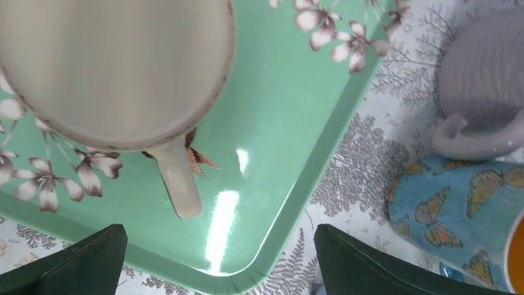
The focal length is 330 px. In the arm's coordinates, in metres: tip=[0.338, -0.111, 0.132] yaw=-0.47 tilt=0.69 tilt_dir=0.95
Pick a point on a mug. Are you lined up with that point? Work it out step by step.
Mug: pixel (117, 65)
Spot straight below the gripper: (205, 181)
Error right in the picture ≈ -0.043 m
Error up in the picture ≈ 0.069 m
Picture right, in the arm's axes = (cos(yaw), sin(yaw)) = (cos(-0.47), sin(-0.47)) = (0.892, -0.453)
Picture up, in the arm's axes = (-sin(yaw), cos(yaw)) = (0.453, 0.892)
Move = error right * picture right + error up * picture up = -0.043 * (0.892, -0.453) + 0.069 * (0.453, 0.892) = (-0.007, 0.081) m
Goal = tip + move = (0.338, -0.111) + (-0.007, 0.081) = (0.331, -0.030) m
Distance to move = sqrt((-0.007)^2 + 0.081^2) = 0.081 m
Lined up (within 0.02 m)? 0.081 >= 0.02, so no
